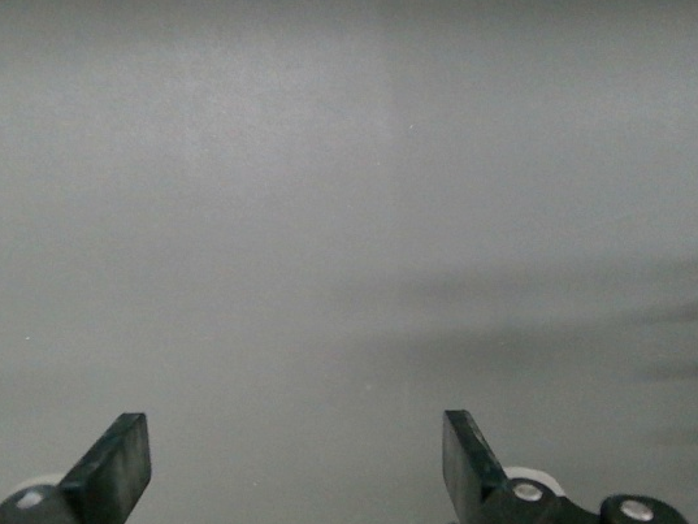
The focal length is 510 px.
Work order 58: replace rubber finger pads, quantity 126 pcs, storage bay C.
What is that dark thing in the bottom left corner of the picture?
It looks like one of the gripper's own fingers.
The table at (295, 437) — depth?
0.583 m.
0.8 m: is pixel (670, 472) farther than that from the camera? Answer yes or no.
No.
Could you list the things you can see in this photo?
I can see a plain grey surface with some soft shadows on it, and two dark gripper fingers with round fasteners.
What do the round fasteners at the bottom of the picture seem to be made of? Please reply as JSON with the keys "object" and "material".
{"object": "round fasteners", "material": "metal"}
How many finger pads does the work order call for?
126 pcs
